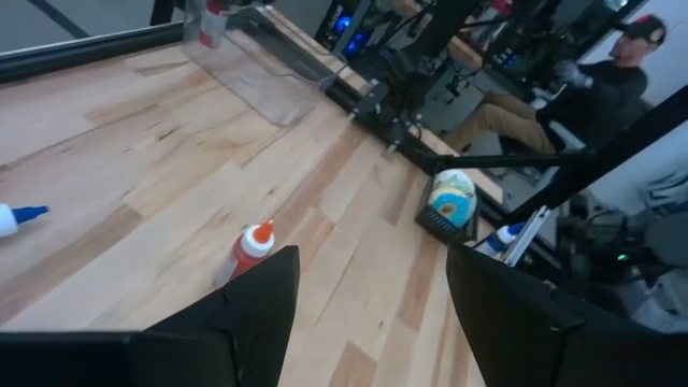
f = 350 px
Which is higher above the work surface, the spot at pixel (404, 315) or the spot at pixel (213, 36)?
the spot at pixel (213, 36)
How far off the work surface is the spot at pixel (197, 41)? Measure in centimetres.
3.3 cm
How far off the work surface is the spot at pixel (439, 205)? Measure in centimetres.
5.0 cm
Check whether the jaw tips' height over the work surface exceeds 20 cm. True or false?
true
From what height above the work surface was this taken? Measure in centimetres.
36.4 cm
